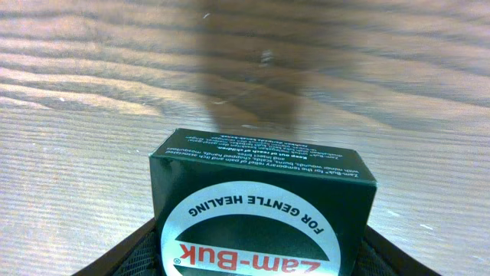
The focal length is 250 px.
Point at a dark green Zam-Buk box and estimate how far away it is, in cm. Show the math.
Location: (262, 200)
Edge pixels: (154, 202), (371, 202)
Size in the image = 371 - 154 = 217 px
Physical size: about 6.1 cm
Distance from the camera = focal length * physical size / size in the image = 250 * 6.1 / 217 = 7.0 cm
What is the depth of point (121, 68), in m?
0.147
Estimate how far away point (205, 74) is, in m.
0.144
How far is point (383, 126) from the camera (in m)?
0.142
